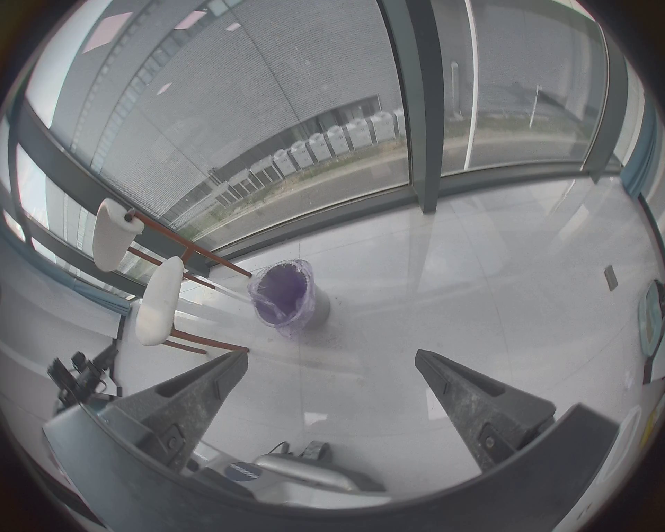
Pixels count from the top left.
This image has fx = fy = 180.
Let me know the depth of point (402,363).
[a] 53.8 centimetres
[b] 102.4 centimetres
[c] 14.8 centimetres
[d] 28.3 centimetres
a
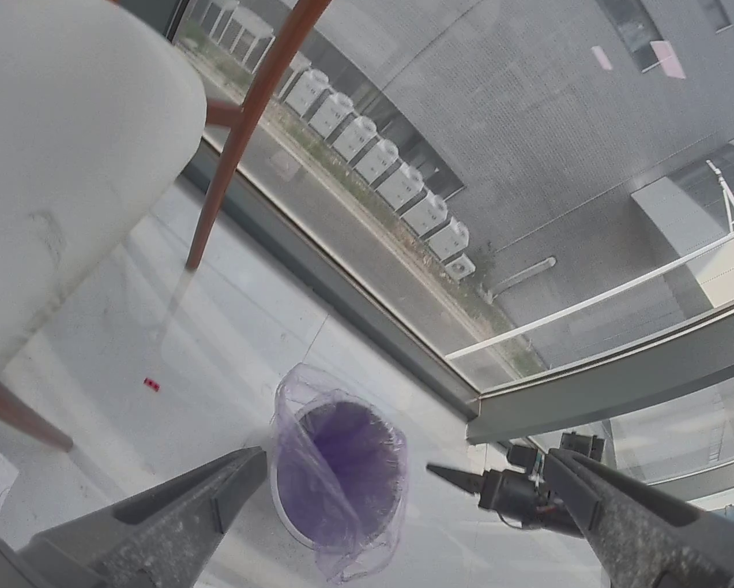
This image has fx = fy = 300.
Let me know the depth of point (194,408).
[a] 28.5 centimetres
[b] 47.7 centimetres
b
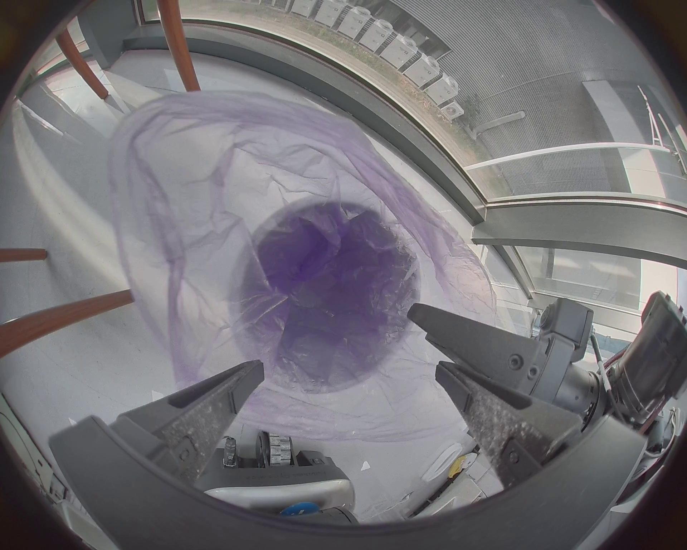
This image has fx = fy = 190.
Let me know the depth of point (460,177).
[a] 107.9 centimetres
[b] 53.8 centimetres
b
